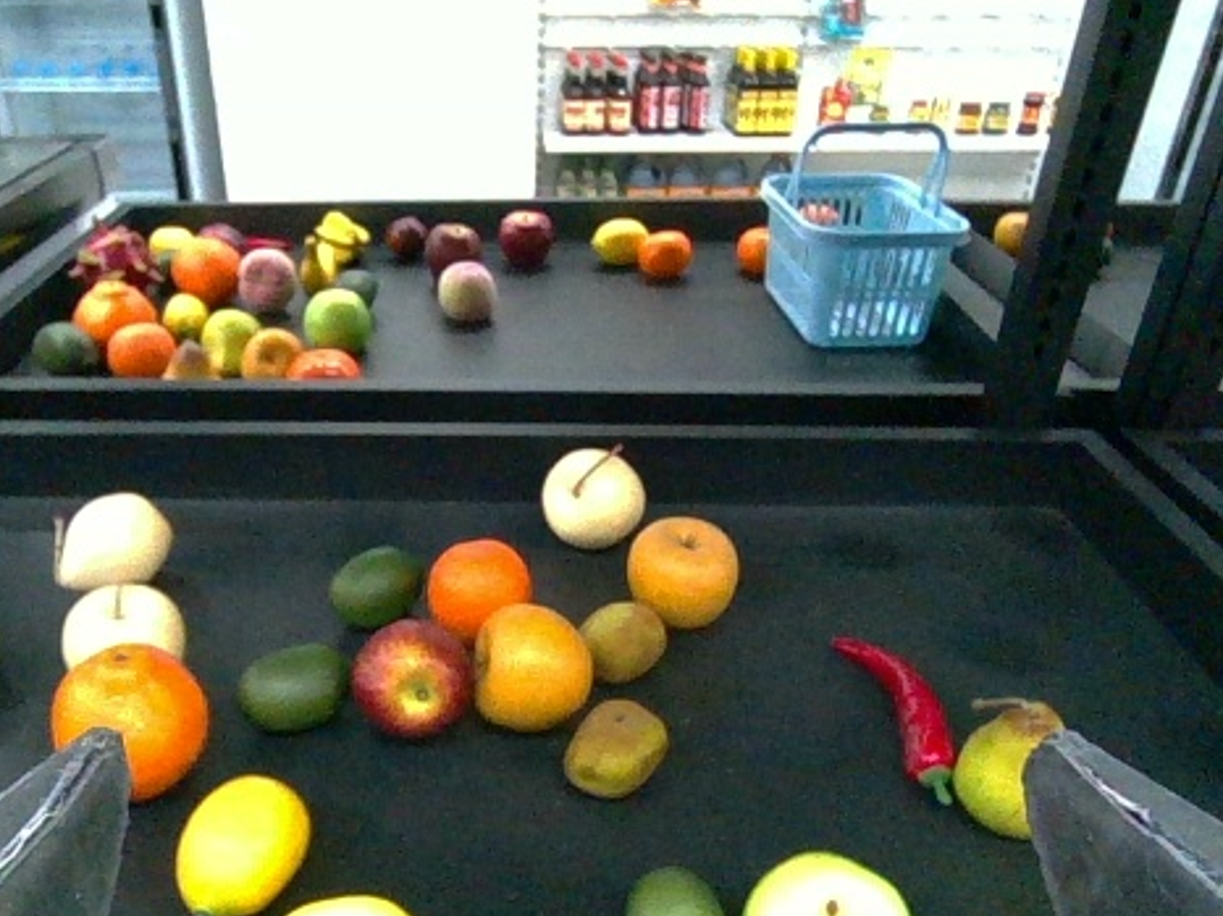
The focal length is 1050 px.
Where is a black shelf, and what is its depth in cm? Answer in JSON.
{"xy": [1195, 641], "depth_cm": 79.7}
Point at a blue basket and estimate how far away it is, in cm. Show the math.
Position in the image: (867, 245)
Edges: (770, 237), (964, 237)
Size in the image = 964 - 770 = 194 px
Real size: about 24.7 cm
Depth = focal length * real size / size in the image = 1050 * 24.7 / 194 = 133.7 cm
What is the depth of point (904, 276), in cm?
129.2
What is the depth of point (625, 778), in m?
0.657
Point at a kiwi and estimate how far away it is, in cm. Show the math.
Position in the image: (615, 749)
Edges: (587, 793), (645, 706)
Size in the image = sqrt((645 - 587)^2 + (793 - 706)^2) = 105 px
Real size: about 6.9 cm
Depth = focal length * real size / size in the image = 1050 * 6.9 / 105 = 69.0 cm
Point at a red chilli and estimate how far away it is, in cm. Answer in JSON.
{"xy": [906, 709], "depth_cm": 71.8}
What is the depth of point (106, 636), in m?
0.719
